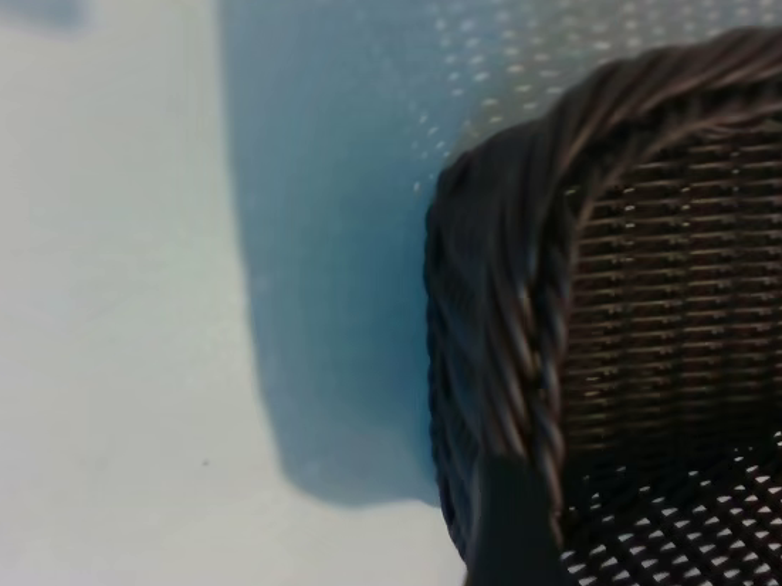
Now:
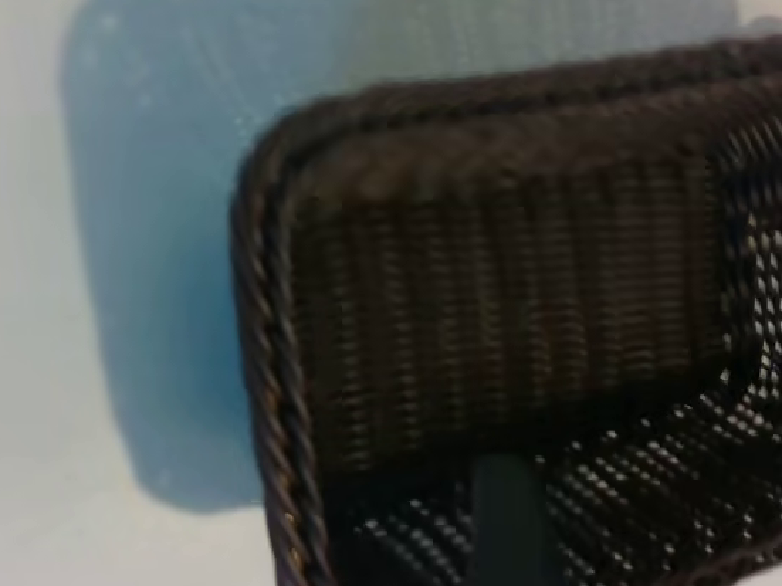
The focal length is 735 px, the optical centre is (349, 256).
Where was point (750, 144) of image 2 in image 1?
out of view
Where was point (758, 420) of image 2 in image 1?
out of view
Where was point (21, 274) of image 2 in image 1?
[118, 280]
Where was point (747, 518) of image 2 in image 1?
out of view
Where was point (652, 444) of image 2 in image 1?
out of view
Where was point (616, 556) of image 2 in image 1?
out of view
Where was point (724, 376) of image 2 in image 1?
out of view
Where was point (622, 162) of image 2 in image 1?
out of view
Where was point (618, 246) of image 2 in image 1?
out of view
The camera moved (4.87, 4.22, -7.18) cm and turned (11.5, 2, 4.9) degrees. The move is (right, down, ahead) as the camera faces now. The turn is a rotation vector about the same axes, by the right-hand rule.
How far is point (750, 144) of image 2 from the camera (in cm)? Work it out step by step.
Same point in image 1: out of view, so can't triangulate
Estimated depth ~ 32.5 cm
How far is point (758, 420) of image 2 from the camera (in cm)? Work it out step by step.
Same point in image 1: out of view, so can't triangulate
Estimated depth ~ 33.8 cm
